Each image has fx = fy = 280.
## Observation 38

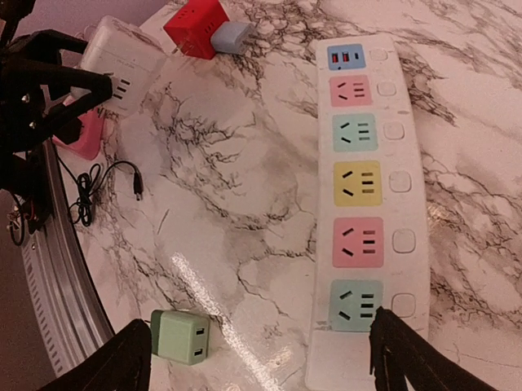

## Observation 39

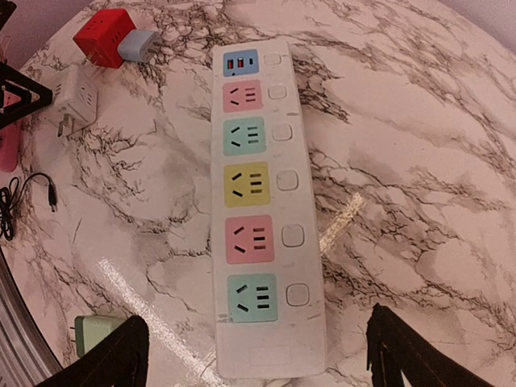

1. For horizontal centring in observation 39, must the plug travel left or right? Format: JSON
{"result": "right"}
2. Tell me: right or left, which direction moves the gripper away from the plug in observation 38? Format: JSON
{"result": "right"}
